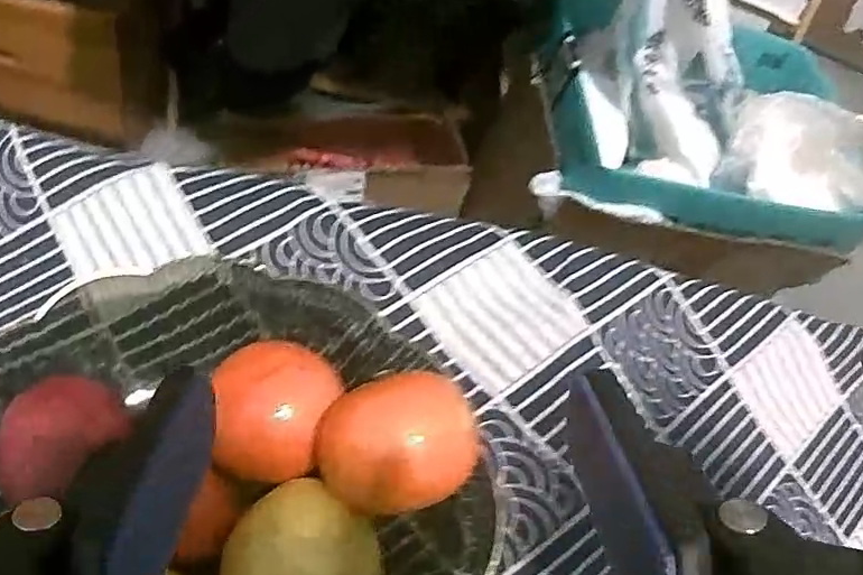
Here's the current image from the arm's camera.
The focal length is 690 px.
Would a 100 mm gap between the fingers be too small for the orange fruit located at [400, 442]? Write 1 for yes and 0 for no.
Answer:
0
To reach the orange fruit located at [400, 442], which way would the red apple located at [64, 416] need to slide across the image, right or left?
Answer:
right
